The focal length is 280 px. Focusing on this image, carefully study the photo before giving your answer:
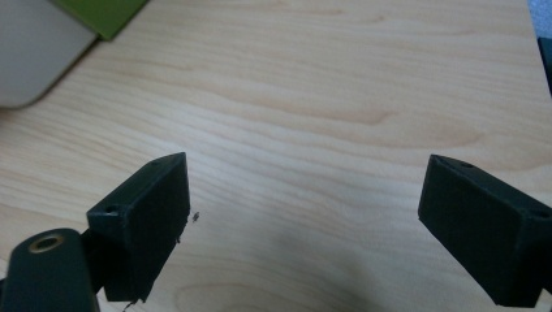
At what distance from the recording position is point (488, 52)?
19.6 centimetres

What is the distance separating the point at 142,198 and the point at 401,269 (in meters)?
0.111

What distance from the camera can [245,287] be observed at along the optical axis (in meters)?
0.121

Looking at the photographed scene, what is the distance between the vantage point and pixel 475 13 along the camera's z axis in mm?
220

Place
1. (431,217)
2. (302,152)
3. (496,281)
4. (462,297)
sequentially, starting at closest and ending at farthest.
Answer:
(496,281) → (431,217) → (462,297) → (302,152)

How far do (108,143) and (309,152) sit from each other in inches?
4.56

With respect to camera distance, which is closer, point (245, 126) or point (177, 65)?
point (245, 126)

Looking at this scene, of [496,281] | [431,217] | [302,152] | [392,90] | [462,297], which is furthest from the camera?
[392,90]

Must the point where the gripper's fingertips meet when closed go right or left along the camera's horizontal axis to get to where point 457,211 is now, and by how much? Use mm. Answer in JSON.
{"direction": "right", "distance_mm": 40}

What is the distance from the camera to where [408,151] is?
15.5cm

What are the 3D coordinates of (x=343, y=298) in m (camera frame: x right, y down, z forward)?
(0.028, 0.060, 0.118)

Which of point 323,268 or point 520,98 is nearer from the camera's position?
point 323,268

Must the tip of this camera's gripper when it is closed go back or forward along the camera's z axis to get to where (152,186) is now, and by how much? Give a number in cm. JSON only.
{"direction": "back", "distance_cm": 4.2}

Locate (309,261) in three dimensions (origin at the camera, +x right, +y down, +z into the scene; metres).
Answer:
(0.015, 0.048, 0.126)

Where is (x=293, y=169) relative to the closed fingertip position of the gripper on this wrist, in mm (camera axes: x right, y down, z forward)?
(1, 1, 39)

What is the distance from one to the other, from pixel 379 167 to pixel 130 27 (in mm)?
214

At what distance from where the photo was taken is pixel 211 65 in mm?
196

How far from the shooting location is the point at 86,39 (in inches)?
7.87

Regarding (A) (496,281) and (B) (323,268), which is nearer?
(A) (496,281)

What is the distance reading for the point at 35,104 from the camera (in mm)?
182

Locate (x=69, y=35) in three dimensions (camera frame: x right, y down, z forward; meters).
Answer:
(-0.138, -0.080, 0.188)

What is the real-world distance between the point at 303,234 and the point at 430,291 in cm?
5.8

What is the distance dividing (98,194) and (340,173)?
0.127m

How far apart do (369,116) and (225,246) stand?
10.9cm

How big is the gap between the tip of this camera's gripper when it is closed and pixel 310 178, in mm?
37

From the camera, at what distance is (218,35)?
0.702 feet

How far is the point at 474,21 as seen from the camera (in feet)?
0.704
